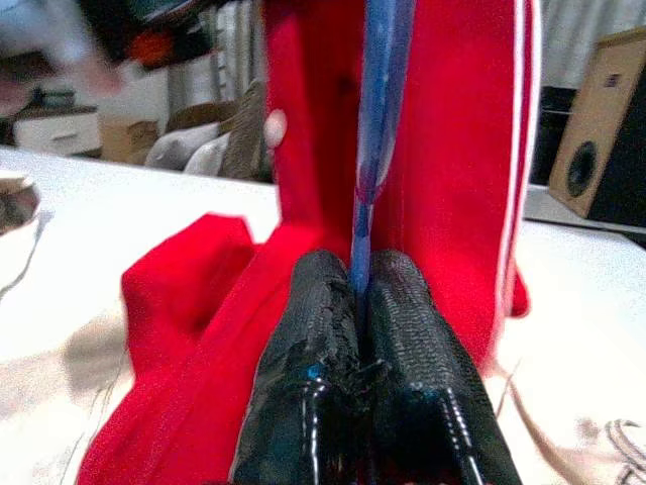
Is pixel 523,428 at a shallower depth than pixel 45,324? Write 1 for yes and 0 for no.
1

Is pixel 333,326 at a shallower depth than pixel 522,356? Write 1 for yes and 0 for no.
1

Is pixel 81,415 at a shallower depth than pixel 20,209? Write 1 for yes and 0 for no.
1

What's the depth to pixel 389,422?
57 millimeters

